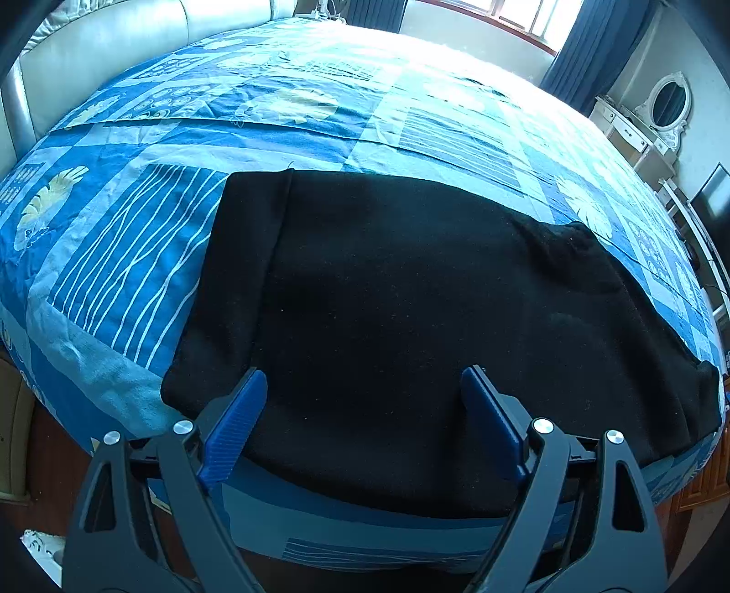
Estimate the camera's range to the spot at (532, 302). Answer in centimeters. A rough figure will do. 15 centimeters
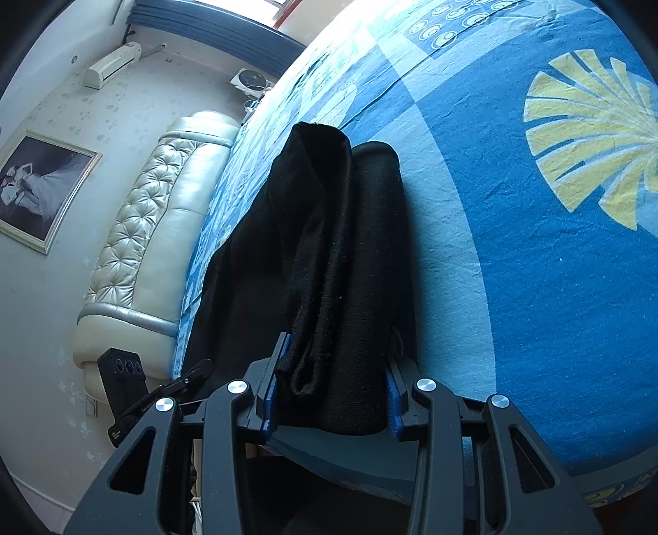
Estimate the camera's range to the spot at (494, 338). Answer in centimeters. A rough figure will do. 8 centimeters
